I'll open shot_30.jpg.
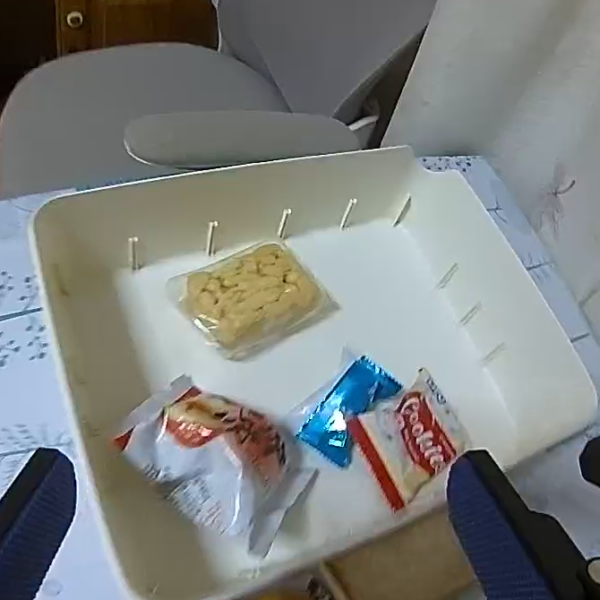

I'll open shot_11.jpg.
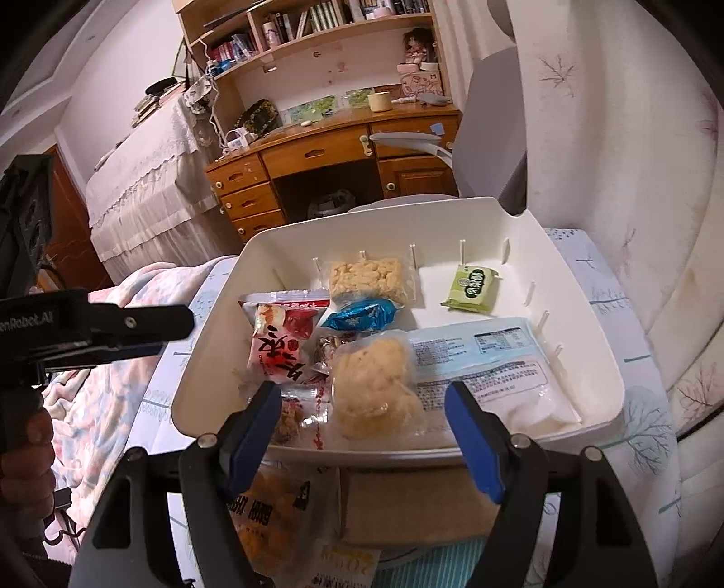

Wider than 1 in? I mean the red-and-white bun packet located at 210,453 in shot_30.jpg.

Yes

